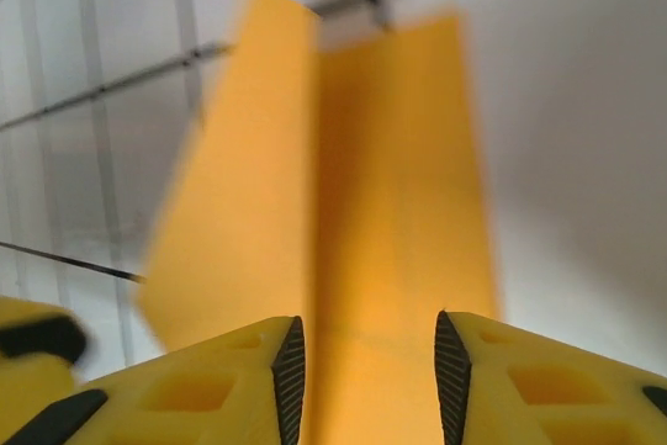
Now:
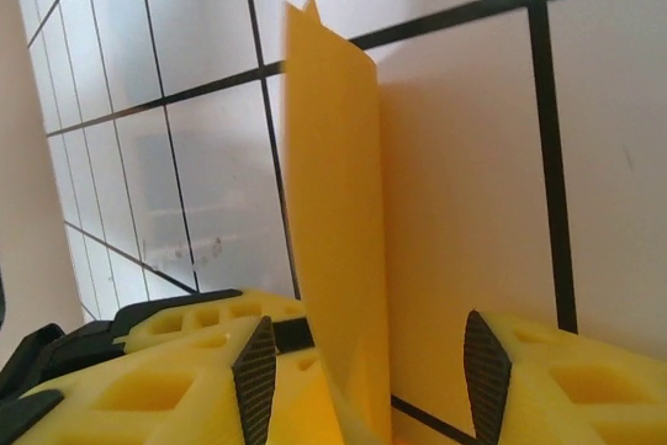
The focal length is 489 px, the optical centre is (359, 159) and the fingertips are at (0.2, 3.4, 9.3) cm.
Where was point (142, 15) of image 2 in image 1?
[77, 18]
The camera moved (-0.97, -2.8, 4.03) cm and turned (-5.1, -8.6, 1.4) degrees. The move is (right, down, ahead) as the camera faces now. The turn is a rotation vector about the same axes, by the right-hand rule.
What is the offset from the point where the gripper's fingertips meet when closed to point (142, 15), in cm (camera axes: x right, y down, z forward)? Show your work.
In image 1: (77, 18)
Lens distortion: small
Corrected for the turn = (77, 18) rotated by (5.1, 8.6, -1.4) degrees = (158, -13)
Parallax in y = -13 - 15 = -28 px
Pixels from centre = -13 - 159 = -172 px
Depth = (focal length * move down - pixels from centre * move ahead) / parallax = (489 * (-2.8) - (-172) * 4.03) / (-28) = (-1369.2 - (-693.16)) / (-28) = -676.04 / (-28) = 24.1 cm
Right of the camera ~ -10.9 cm
Down from the camera ~ -7.2 cm
Offset = (right, down, depth) - fingertips = (-10.9, -7.2, 24.1) - (0.2, 3.4, 9.3) = (-11.1, -10.6, 14.8) cm
Between the fingers? no
